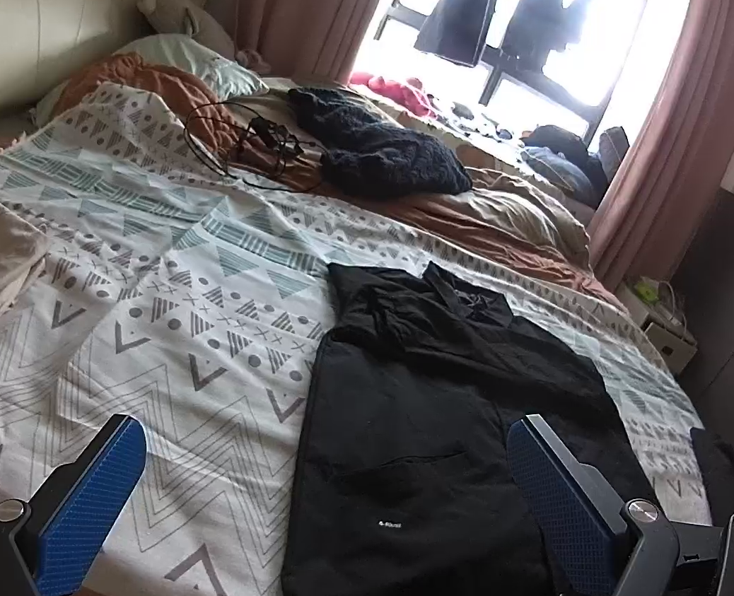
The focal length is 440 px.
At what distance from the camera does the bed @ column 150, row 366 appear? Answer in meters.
approximately 0.355 m
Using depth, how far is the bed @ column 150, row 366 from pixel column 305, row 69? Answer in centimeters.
approximately 154.0 cm
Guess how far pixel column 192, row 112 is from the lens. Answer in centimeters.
approximately 83.6 cm
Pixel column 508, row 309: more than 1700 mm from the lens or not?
no
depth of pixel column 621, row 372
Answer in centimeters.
approximately 84.3 cm
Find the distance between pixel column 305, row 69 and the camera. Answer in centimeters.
approximately 154.8 cm
